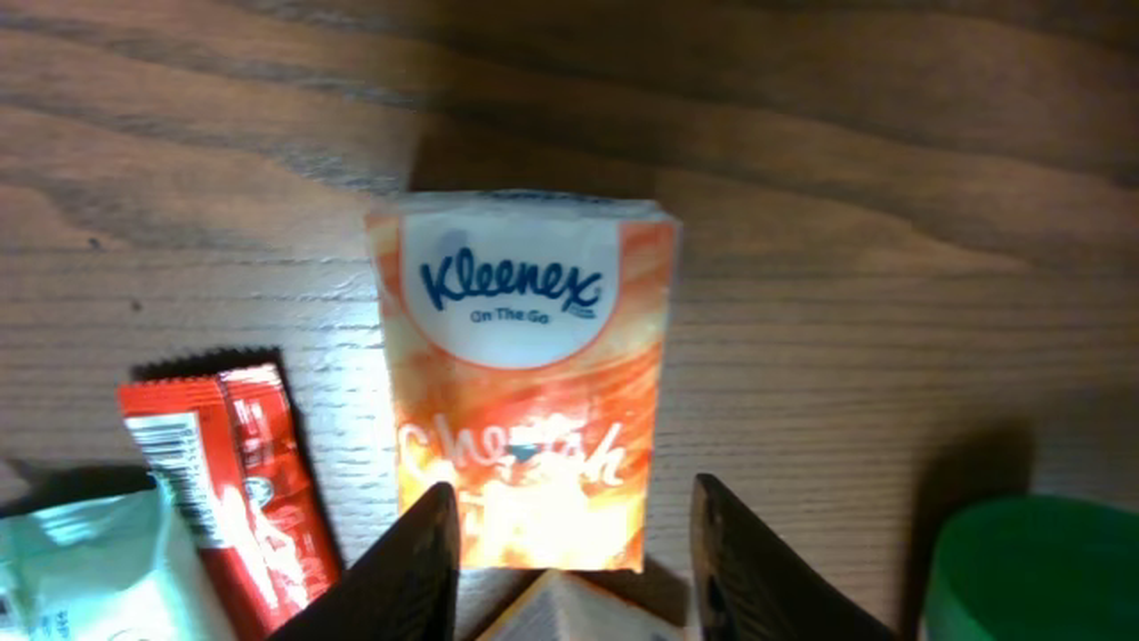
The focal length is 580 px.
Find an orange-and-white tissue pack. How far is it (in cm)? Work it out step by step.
Position in the image: (527, 273)
Opposite edges: (390, 377), (657, 382)
Size in the image = √((657 − 390)² + (382 − 377)²) = 267 px
Actual size ≈ 4.7 cm
Distance = focal length × actual size / size in the image = 580 × 4.7 / 267 = 10.2 cm
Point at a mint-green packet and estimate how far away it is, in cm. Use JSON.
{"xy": [104, 579], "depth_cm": 11.8}
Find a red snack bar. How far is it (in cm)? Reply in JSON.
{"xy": [207, 424], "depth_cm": 12.2}
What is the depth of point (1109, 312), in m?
0.142
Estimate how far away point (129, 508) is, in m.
0.127
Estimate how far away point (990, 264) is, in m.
0.134
